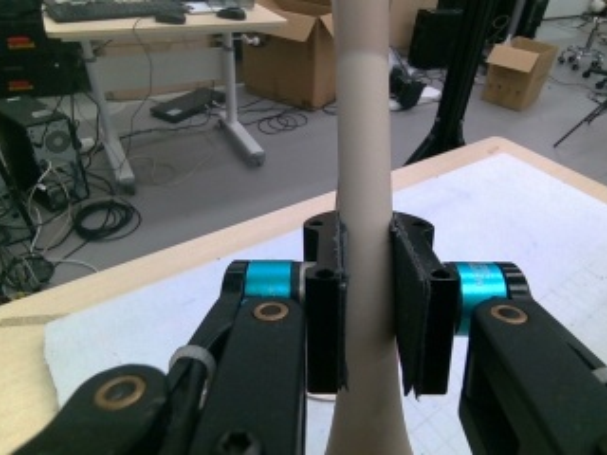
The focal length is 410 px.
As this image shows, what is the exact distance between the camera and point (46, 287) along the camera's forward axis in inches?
51.15

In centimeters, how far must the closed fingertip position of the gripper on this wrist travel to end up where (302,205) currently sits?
51.0

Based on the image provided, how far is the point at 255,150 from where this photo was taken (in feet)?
6.23

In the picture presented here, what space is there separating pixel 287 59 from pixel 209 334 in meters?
2.49

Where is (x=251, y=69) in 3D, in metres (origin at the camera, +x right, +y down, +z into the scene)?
(-0.316, -0.969, 2.533)

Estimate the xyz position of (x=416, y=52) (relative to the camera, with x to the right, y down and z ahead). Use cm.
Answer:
(90.2, -140.0, 323.3)

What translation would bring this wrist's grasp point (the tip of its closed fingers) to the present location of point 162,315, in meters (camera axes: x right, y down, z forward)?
(-0.165, 0.086, 0.331)

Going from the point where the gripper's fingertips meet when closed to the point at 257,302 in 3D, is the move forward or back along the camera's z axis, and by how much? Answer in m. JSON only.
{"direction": "back", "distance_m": 0.040}

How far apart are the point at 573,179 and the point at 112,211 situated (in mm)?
1496

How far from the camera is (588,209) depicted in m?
0.64

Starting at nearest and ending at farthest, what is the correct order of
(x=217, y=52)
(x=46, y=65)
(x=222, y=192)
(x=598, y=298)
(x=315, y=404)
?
(x=315, y=404), (x=598, y=298), (x=222, y=192), (x=217, y=52), (x=46, y=65)

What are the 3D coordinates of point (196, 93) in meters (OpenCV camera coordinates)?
(-0.629, -0.789, 2.459)

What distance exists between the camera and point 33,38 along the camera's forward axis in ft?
7.20

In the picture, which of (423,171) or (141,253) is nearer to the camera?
(423,171)

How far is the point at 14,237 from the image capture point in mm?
1393

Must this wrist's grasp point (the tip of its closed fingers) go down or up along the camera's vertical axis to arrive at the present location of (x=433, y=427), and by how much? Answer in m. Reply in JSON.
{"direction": "down", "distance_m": 0.170}

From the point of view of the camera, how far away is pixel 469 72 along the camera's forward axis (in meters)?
1.52

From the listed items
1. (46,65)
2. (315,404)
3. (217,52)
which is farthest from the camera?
(46,65)

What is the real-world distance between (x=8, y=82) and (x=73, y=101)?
315 mm

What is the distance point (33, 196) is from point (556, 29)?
16.015 ft

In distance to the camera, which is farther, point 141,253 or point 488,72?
point 488,72

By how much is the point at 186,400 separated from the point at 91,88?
1954 millimetres

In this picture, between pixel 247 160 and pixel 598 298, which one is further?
pixel 247 160

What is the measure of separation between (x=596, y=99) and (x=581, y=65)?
80.8 cm

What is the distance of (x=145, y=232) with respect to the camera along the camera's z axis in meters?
1.53

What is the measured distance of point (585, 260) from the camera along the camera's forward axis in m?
0.54

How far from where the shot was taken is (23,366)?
404mm
